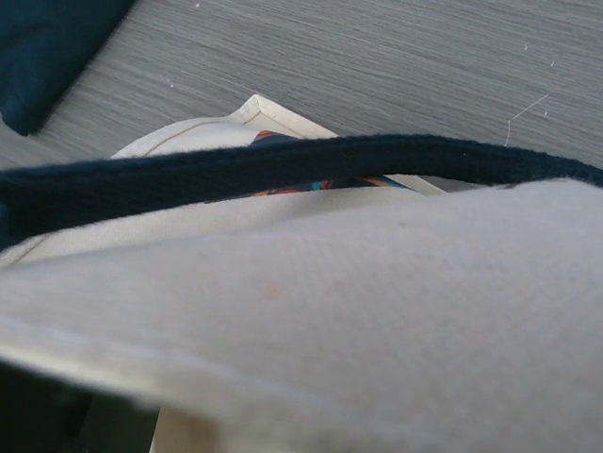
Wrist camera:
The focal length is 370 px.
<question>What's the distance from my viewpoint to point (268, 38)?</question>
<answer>29.4 cm.</answer>
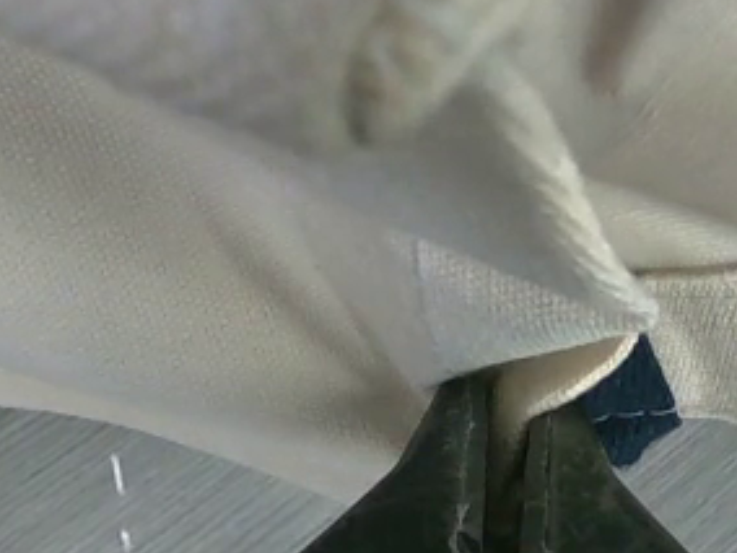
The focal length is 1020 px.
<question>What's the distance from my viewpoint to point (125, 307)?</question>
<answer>16.3 cm.</answer>
